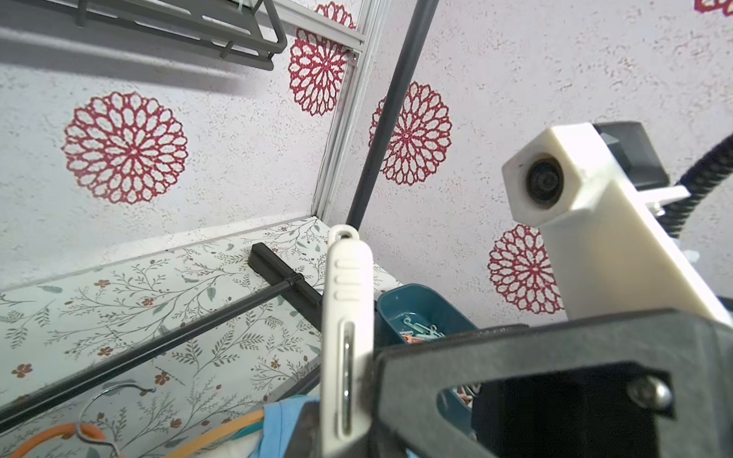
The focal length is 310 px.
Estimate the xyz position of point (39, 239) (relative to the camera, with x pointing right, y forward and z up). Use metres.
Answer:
(-0.467, 0.412, -0.014)

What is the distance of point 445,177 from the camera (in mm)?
689

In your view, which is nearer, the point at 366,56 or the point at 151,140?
the point at 151,140

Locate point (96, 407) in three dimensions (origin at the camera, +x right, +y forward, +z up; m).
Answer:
(-0.294, 0.309, -0.182)

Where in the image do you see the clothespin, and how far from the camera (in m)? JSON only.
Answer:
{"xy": [346, 328], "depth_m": 0.077}

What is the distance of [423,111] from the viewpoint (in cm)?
69.3

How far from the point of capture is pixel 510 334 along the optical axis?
0.252 ft

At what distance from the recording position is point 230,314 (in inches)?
17.33

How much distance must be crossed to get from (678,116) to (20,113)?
865 millimetres

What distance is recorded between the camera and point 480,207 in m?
0.654

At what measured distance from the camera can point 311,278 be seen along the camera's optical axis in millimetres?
614

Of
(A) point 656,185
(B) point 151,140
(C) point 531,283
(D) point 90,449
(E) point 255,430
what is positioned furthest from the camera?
(C) point 531,283

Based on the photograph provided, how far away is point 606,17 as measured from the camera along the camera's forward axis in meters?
0.495

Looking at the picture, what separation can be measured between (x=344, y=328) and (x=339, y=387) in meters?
0.013

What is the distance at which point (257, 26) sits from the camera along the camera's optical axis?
0.472 m

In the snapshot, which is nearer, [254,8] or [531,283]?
[254,8]

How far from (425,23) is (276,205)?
19.57 inches

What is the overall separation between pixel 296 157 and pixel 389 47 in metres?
0.311
